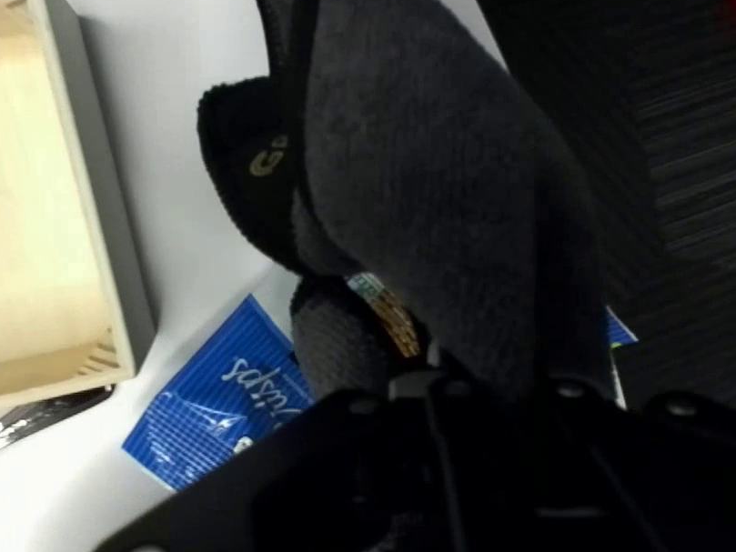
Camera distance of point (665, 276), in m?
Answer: 1.179 meters.
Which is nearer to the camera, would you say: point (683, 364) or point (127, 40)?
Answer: Point (127, 40).
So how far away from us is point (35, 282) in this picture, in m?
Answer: 0.264 meters.
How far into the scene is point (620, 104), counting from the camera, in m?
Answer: 1.120 meters.
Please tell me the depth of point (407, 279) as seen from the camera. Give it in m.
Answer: 0.141 meters.
